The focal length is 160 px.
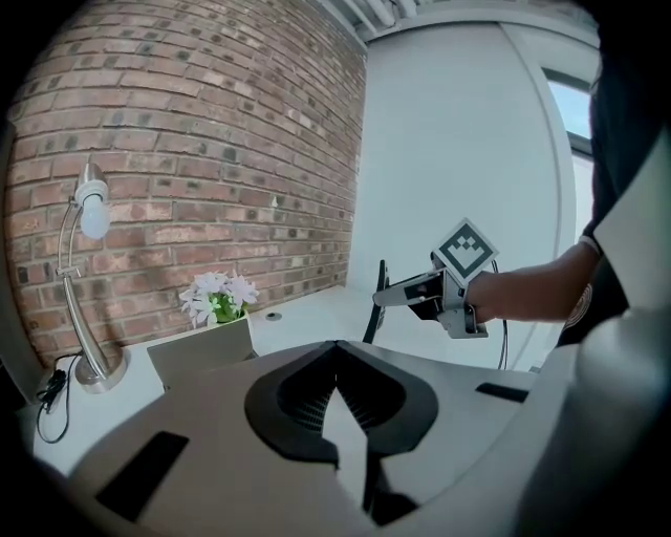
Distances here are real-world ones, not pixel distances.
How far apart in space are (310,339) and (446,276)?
402 millimetres

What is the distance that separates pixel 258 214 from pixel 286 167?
0.691ft

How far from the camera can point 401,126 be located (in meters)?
0.701

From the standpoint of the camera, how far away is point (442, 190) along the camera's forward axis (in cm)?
66.9

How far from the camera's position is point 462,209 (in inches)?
25.01

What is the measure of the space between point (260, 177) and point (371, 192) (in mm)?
627

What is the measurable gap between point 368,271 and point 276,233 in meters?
0.587

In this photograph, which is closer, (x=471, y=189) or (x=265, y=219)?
(x=265, y=219)

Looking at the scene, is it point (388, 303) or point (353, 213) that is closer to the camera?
point (388, 303)

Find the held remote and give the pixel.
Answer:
(374, 305)

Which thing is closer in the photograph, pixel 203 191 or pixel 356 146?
pixel 203 191

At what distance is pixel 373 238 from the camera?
0.895m

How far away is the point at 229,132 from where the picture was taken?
329mm

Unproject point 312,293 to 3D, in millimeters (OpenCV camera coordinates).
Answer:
(-105, 137, 787)

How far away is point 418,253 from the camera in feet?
2.558

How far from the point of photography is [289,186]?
0.549 metres

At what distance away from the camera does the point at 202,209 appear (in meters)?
0.347

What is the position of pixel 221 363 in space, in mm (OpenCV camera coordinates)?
(-179, 156, 198)
